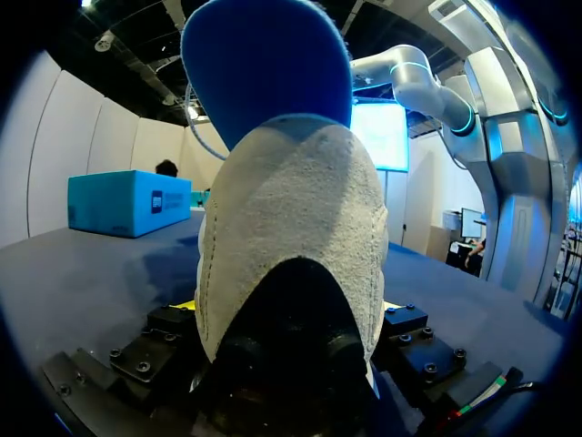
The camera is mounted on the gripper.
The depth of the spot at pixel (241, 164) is 0.058m.
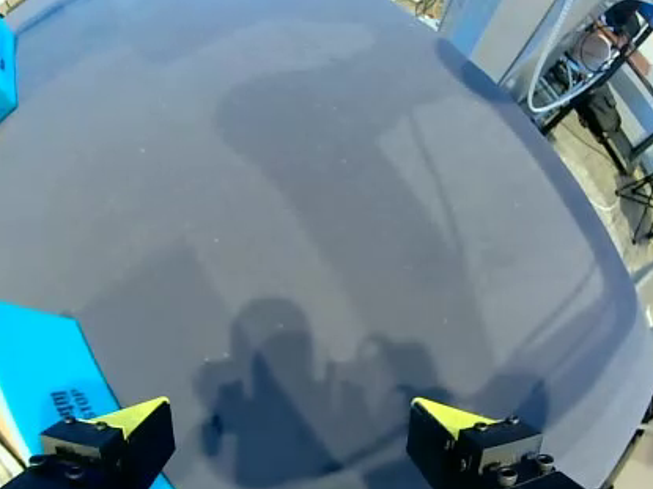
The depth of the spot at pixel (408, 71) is 0.409m.
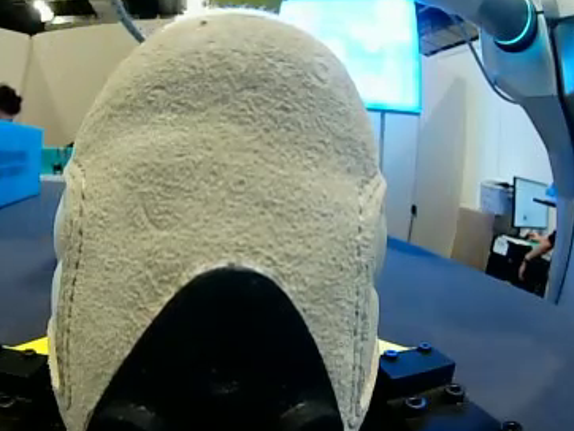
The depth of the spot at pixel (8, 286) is 0.171m.
